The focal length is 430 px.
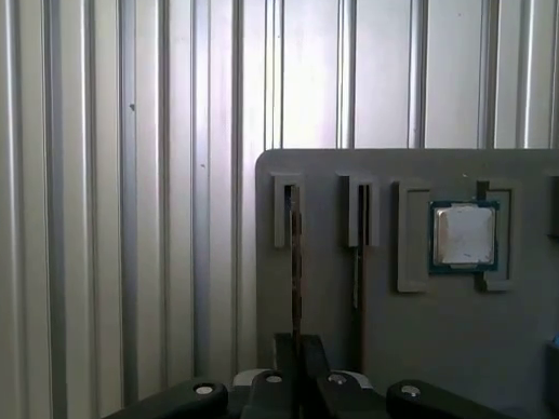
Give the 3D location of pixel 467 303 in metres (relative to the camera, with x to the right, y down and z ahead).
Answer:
(0.102, 0.051, 0.233)

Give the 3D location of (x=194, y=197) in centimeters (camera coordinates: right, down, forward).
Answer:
(-4.6, -0.7, 23.1)

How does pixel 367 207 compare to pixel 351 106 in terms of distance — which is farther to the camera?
pixel 351 106

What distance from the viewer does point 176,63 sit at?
0.227 metres

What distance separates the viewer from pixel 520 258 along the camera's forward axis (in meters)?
0.233

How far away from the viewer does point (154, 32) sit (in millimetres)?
226

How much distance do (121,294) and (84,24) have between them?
0.146 metres

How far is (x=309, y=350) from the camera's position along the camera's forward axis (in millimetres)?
140

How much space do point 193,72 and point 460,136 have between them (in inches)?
5.86

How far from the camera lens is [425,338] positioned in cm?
23.2

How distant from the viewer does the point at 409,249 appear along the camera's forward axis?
221 mm

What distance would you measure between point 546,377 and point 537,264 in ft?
0.209

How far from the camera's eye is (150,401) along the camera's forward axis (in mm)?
99

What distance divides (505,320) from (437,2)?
0.176m

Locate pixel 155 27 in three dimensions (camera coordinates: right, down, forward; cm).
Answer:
(-6.6, -9.7, 22.5)

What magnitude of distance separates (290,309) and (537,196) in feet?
0.478

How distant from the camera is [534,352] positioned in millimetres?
236

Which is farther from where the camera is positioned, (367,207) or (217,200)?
(217,200)

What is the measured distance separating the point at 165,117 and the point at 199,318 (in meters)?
0.111

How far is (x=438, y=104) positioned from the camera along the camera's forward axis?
0.772ft
